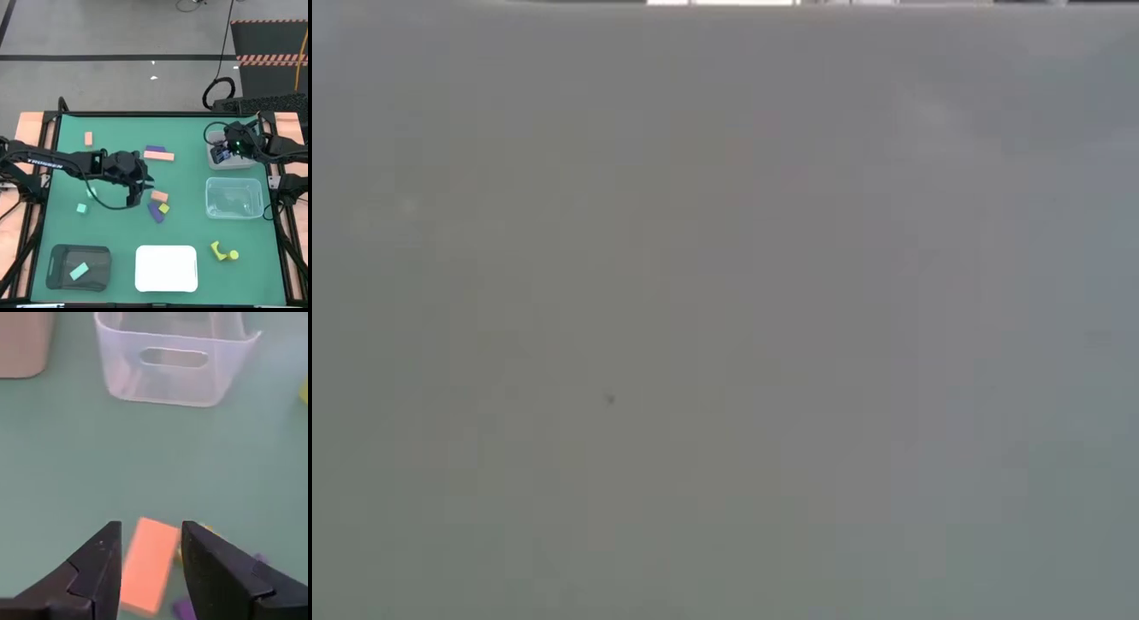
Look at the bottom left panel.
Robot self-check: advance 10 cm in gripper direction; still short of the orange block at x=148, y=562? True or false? false
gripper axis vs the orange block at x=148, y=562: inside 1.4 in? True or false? false
